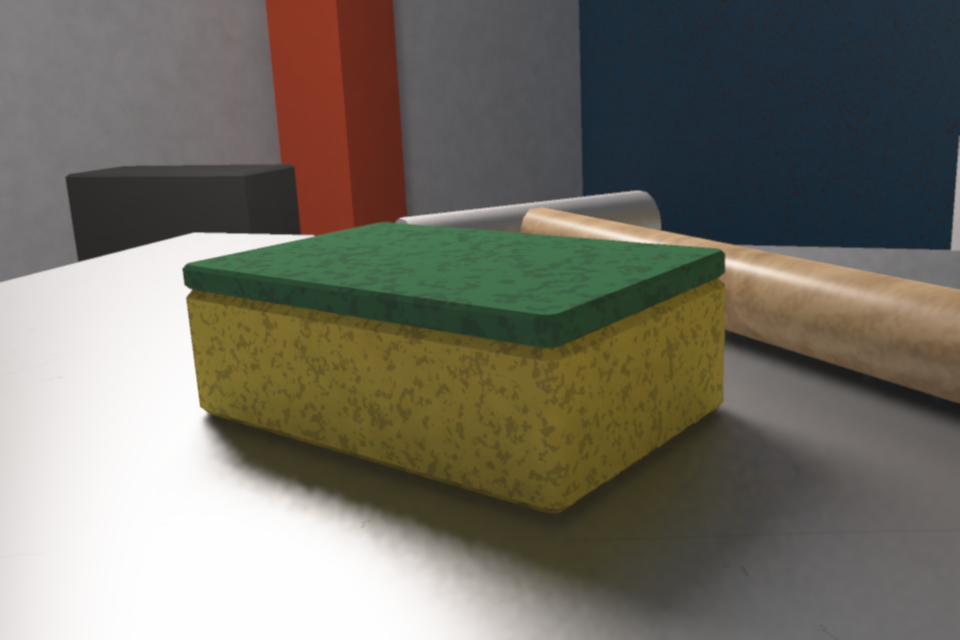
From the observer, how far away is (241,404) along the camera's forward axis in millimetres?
224

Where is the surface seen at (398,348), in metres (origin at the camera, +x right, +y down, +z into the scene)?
(-0.016, 0.006, 0.187)

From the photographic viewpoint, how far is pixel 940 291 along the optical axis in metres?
0.218

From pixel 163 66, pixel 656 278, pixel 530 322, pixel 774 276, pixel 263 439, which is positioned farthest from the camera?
pixel 163 66

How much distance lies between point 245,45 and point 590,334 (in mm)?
2970

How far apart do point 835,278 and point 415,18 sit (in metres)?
3.324

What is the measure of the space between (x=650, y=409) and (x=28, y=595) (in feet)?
0.384

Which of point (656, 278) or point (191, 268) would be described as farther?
point (191, 268)

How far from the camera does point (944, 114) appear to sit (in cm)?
306.3

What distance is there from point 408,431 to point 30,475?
3.27 inches

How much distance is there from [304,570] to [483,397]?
44 millimetres

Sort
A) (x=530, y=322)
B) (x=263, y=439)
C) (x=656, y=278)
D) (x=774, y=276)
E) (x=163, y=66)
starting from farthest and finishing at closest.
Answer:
(x=163, y=66) > (x=774, y=276) > (x=263, y=439) > (x=656, y=278) > (x=530, y=322)

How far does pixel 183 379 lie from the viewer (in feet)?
0.874

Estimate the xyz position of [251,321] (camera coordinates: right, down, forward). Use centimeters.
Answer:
(-5.1, 0.0, 21.5)

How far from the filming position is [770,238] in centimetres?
358.3

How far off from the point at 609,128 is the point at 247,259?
12.776 feet

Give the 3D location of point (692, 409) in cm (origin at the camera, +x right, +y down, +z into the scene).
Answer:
(4.6, 1.9, 20.9)

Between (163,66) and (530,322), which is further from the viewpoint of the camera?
(163,66)

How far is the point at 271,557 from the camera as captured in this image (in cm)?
16.4

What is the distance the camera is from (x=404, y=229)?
0.264 meters

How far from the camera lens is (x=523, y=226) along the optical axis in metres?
0.373

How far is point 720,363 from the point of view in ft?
0.714
